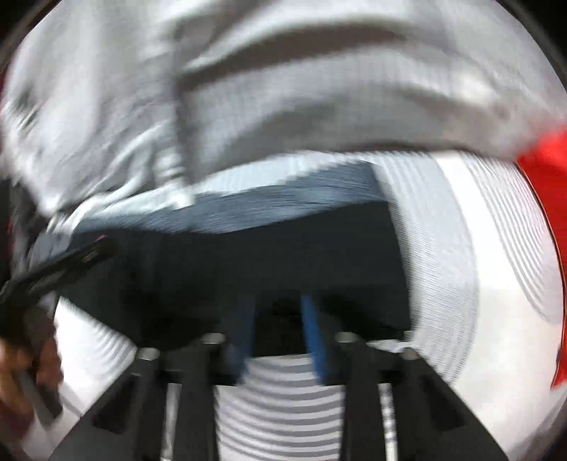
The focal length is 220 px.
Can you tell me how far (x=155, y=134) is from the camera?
0.259 meters

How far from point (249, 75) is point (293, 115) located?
69 mm

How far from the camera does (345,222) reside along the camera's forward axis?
0.544 feet

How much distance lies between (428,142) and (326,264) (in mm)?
236

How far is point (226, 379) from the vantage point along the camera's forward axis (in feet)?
0.213

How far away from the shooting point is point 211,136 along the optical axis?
25.6 cm

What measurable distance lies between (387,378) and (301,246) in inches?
4.62

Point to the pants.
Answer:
(248, 263)

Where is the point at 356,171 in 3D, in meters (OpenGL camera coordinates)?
(0.075, 0.068, -0.197)

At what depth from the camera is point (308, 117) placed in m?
0.222

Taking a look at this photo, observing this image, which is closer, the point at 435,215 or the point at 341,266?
the point at 341,266

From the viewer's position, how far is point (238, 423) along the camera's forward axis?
0.155m

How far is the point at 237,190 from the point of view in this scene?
10.93 inches

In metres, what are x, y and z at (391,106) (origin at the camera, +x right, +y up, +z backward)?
(0.122, 0.147, -0.183)

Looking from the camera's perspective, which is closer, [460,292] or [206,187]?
[460,292]

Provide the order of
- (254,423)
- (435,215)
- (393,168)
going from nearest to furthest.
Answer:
(254,423)
(435,215)
(393,168)

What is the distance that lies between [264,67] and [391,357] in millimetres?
254

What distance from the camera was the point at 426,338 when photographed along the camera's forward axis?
0.146 meters
